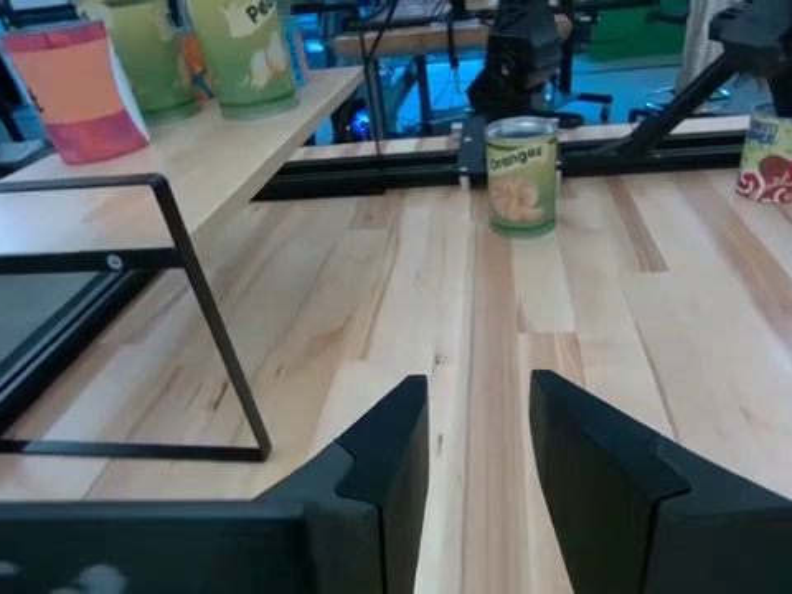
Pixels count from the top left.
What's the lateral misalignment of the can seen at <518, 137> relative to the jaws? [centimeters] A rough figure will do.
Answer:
7 cm right, roughly.
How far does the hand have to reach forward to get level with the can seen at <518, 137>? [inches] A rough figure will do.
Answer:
Looks like 16 in.
